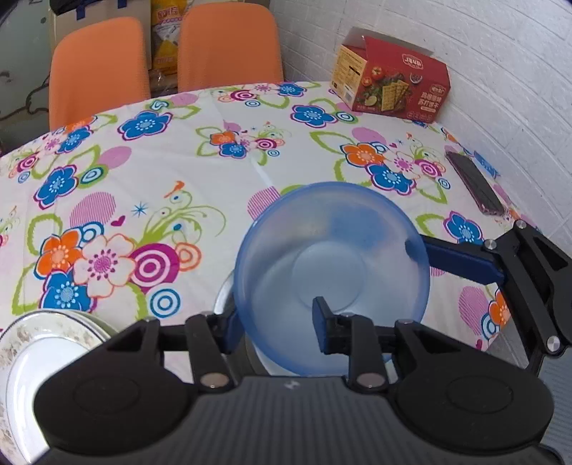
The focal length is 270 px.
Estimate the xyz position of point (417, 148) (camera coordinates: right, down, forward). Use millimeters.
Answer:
(225, -165, 439)

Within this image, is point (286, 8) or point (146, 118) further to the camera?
point (286, 8)

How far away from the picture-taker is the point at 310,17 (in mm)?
780

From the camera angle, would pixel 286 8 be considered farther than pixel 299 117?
Yes

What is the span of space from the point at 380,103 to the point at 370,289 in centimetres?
45.8

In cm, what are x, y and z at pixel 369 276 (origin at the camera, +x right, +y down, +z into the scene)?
(4.2, 2.2, 14.7)

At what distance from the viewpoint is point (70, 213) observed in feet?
0.751

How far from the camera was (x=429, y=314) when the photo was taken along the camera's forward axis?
0.240m

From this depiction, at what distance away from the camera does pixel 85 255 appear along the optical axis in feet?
0.676

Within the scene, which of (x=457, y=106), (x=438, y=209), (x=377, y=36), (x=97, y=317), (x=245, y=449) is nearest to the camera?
(x=245, y=449)

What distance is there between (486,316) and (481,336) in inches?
1.21

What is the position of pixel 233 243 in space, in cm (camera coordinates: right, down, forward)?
(-5.9, 0.5, 25.0)

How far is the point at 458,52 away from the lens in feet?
1.350

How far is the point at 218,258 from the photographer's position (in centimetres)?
23.8

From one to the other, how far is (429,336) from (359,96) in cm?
48.3

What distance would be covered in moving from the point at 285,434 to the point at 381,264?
116 mm

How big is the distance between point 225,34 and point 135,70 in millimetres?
325

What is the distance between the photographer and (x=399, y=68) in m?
0.407

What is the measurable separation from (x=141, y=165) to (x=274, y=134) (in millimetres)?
194

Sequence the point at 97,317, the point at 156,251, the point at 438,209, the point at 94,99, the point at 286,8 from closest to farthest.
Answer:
the point at 97,317
the point at 156,251
the point at 438,209
the point at 94,99
the point at 286,8

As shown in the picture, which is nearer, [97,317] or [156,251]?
[97,317]

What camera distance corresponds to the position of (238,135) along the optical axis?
0.358 meters

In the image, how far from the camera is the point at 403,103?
47.7 centimetres
